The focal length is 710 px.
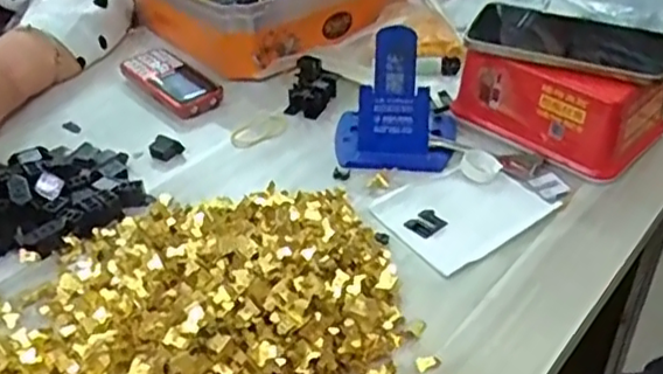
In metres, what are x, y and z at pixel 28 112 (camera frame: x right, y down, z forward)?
(-0.292, -0.072, 0.681)

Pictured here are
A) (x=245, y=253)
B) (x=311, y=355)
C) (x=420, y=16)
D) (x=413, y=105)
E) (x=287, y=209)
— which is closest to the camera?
(x=311, y=355)

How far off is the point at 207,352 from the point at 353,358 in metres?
0.087

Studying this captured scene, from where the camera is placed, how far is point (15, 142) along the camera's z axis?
0.641 meters

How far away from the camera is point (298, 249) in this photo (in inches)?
18.04

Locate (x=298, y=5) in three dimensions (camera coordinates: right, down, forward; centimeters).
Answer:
(-3.3, -18.2, 70.9)

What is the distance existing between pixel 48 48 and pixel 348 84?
0.296m

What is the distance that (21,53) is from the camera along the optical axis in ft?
2.176

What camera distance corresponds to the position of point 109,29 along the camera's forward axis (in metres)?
0.764

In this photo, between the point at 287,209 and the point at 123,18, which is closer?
the point at 287,209

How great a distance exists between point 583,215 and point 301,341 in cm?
25.1

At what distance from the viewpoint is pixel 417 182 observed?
1.846 ft

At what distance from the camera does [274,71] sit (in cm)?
70.8

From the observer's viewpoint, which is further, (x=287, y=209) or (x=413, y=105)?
(x=413, y=105)

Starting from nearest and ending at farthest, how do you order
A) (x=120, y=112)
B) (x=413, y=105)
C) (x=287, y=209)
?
(x=287, y=209) → (x=413, y=105) → (x=120, y=112)

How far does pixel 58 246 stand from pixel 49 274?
1.06 inches

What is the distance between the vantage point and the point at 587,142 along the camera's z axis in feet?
1.841

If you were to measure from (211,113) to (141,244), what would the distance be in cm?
19.4

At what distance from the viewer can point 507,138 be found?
59.7cm

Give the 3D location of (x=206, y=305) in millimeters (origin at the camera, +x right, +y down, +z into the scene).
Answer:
(-72, 68, 405)

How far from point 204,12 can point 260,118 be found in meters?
0.133

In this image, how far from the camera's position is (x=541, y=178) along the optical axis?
55.9 centimetres

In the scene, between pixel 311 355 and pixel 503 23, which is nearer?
pixel 311 355
